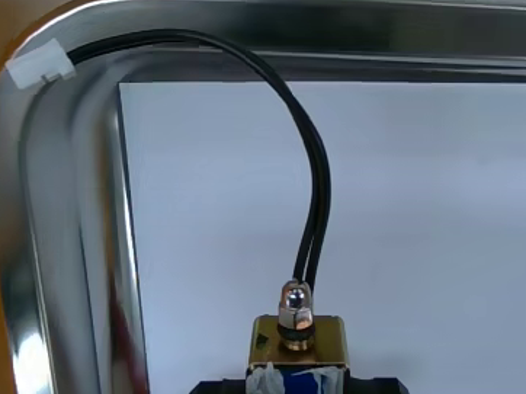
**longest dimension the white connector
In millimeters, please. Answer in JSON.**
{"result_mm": 12}

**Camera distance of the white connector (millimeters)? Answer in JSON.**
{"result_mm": 116}

